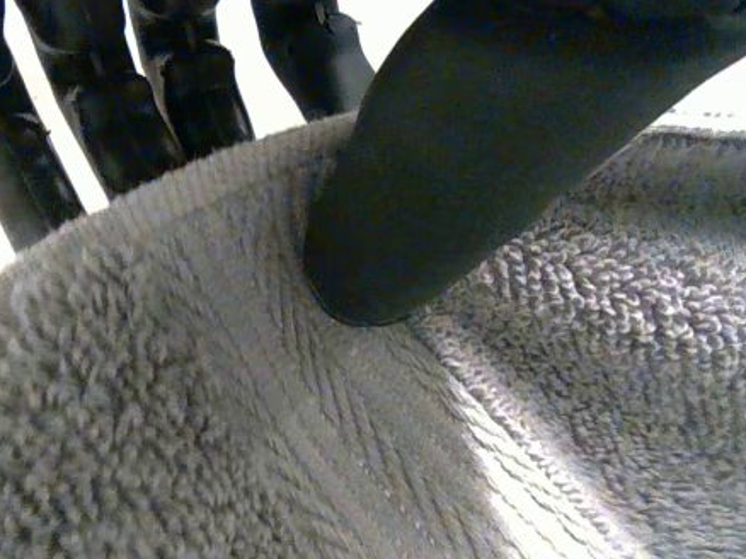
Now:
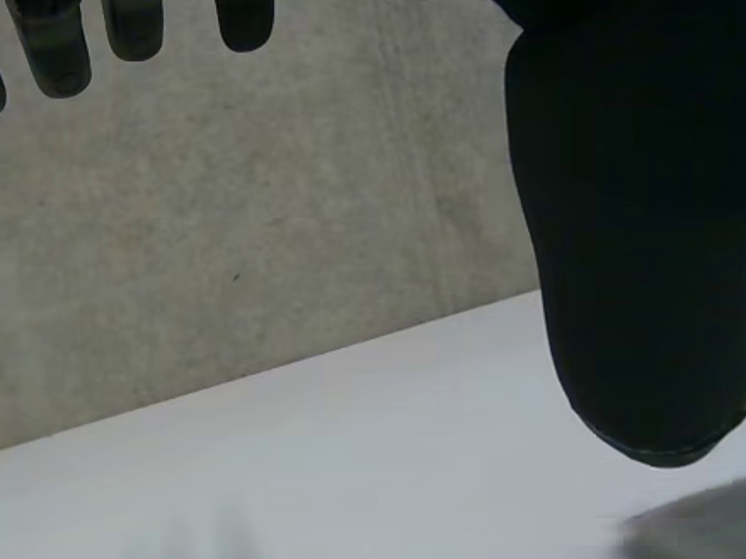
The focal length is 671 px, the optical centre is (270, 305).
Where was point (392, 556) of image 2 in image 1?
out of view
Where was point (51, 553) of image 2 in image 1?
out of view
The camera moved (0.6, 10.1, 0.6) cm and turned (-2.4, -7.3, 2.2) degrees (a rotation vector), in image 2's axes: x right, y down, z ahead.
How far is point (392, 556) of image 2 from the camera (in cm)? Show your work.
In image 1: out of view, so can't triangulate
Depth ≈ 30.5 cm
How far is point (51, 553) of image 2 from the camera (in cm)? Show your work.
In image 1: out of view, so can't triangulate
Depth ≈ 39.8 cm
